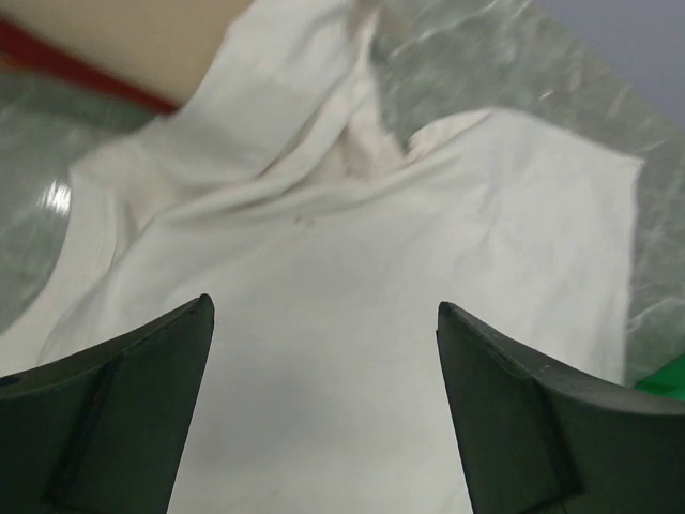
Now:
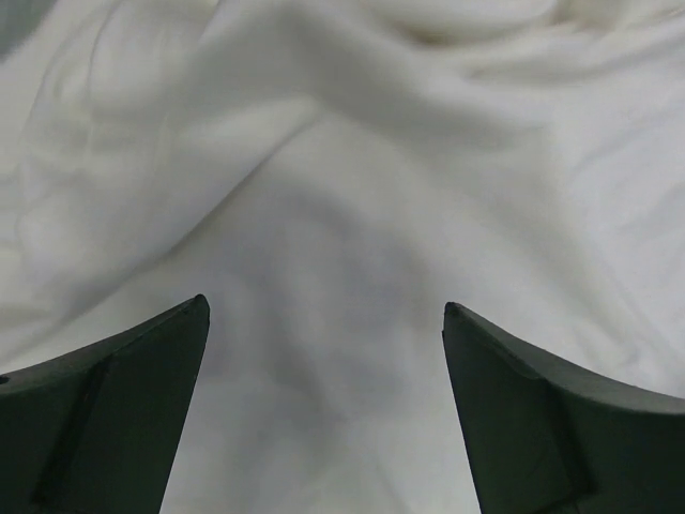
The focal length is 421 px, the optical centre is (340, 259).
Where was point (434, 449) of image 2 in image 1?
[342, 445]
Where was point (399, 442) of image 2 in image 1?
[315, 442]
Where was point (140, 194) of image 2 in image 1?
[128, 294]
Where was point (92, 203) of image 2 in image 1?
[100, 302]
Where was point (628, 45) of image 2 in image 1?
[413, 170]
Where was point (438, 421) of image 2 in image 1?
[340, 423]
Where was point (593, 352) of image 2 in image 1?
hidden
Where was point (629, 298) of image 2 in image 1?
hidden
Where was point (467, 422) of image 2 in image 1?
on the gripper
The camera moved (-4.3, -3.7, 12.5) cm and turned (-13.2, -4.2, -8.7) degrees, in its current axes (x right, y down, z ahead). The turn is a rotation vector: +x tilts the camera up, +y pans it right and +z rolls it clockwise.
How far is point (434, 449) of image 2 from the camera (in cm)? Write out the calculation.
Same point in image 1: (342, 445)
Lens distortion: small
Without the rotation = (342, 445) rotated by (13.2, 4.2, 8.7) degrees = (353, 339)
Parallax in y = 339 - 449 = -110 px
Pixels from centre = 339 - 259 = 80 px
Depth = (focal length * move down - pixels from centre * move ahead) / parallax = (421 * (-3.7) - 80 * 12.5) / (-110) = (-1557.7 - 1000) / (-110) = -2557.7 / (-110) = 23.3 cm
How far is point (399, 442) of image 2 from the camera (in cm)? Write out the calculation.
Same point in image 1: (315, 442)
Lens distortion: small
Without the rotation = (315, 442) rotated by (13.2, 4.2, 8.7) degrees = (328, 332)
Parallax in y = 332 - 442 = -110 px
Pixels from centre = 332 - 259 = 73 px
Depth = (focal length * move down - pixels from centre * move ahead) / parallax = (421 * (-3.7) - 73 * 12.5) / (-110) = (-1557.7 - 912.5) / (-110) = -2470.2 / (-110) = 22.5 cm
